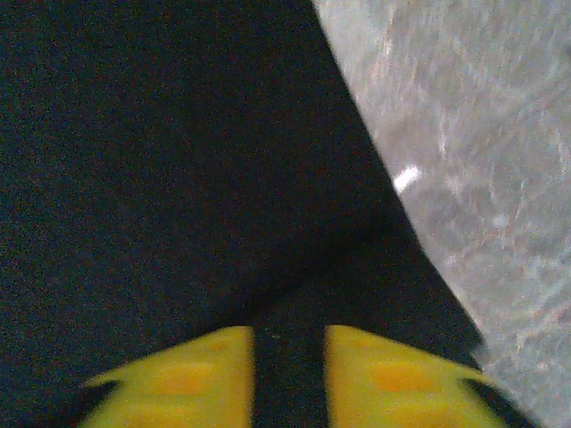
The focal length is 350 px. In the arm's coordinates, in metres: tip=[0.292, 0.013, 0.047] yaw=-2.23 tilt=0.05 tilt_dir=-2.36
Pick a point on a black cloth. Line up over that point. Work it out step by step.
Black cloth: at (193, 168)
Spot straight below the gripper: (285, 271)
Offset right in the picture ≈ -0.027 m
Offset up in the picture ≈ 0.038 m
Picture right, in the arm's axes = (cos(yaw), sin(yaw)) = (cos(-2.23), sin(-2.23)) = (-0.612, -0.790)
Picture up, in the arm's axes = (-sin(yaw), cos(yaw)) = (0.790, -0.612)
Move = offset right × picture right + offset up × picture up = -0.027 × (-0.612, -0.790) + 0.038 × (0.790, -0.612) = (0.047, -0.002) m
Goal = tip + move = (0.292, 0.013) + (0.047, -0.002) = (0.339, 0.011) m
Distance to move = √(0.047² + (-0.002)²) = 0.047 m
Lined up before the move (within 0.02 m)? 0.047 ≥ 0.02, so no
